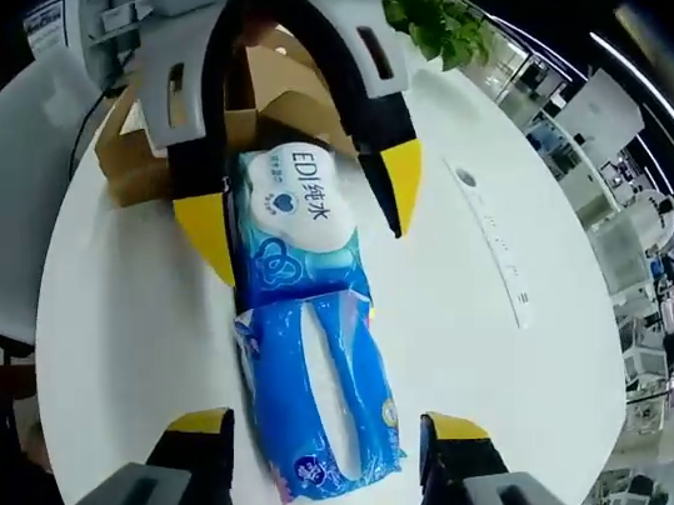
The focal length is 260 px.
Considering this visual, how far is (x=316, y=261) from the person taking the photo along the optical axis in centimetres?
17.6

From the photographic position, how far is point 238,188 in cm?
20.3

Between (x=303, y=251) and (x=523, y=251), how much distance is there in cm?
37.6

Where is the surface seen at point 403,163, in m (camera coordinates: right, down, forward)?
(0.029, -0.040, 0.109)

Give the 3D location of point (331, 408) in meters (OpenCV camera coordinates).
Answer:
(-0.002, 0.087, 0.130)

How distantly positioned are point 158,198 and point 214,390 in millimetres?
204

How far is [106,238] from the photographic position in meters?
0.19

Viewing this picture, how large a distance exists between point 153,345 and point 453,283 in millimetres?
304

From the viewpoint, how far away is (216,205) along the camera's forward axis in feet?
0.30

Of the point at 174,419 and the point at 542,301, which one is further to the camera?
the point at 542,301

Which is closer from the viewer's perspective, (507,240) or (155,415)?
(155,415)

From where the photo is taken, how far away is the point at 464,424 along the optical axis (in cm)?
7.6

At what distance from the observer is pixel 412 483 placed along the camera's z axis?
16.0 cm

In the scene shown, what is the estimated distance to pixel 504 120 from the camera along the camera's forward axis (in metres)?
0.74

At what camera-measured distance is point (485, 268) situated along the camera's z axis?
0.31 metres

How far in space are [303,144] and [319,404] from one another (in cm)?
20.4

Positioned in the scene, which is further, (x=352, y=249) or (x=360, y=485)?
(x=352, y=249)
